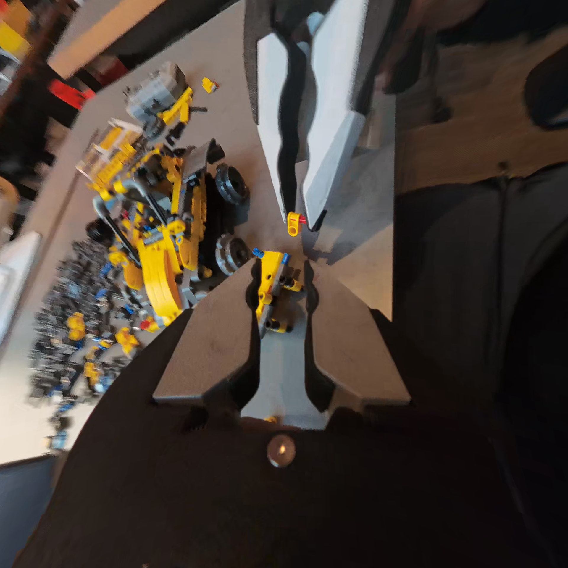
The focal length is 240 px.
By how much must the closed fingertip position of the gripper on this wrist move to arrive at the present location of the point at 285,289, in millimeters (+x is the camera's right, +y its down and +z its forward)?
(2, 19, 41)

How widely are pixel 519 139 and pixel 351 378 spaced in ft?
3.712

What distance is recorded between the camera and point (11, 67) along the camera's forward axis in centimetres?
129.9

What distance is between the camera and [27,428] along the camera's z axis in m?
0.293

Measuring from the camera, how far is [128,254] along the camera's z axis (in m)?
0.209

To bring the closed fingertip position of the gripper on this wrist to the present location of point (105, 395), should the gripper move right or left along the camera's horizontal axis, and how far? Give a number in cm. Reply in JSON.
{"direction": "left", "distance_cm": 4.8}

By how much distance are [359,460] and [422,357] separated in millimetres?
40

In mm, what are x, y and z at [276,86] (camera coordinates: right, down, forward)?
(-4, -112, 135)

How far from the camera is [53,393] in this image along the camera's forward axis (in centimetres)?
28.3

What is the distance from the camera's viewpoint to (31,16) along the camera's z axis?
144.9 centimetres

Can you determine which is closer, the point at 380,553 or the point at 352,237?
the point at 380,553

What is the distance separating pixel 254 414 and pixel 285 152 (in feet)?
0.587

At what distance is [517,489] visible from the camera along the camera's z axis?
0.166m

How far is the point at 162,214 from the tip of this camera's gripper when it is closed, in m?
0.105

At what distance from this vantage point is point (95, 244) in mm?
342

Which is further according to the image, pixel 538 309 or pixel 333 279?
pixel 538 309

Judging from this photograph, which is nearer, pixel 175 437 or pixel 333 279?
pixel 175 437

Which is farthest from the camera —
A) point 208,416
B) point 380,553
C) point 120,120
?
point 120,120

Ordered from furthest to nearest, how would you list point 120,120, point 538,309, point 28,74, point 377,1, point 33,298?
point 28,74
point 120,120
point 33,298
point 538,309
point 377,1

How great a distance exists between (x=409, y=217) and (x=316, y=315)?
23.1 cm

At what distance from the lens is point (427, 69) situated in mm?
998

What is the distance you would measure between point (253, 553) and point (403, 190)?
3.373 feet

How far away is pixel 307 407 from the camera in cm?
15.8

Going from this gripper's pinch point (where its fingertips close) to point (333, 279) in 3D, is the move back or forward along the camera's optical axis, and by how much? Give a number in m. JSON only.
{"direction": "back", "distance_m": 0.041}

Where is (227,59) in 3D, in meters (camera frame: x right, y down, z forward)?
(-0.085, -0.338, 0.359)

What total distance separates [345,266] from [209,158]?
0.164 metres

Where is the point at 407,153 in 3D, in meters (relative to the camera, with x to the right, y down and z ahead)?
(0.479, -0.505, 0.924)
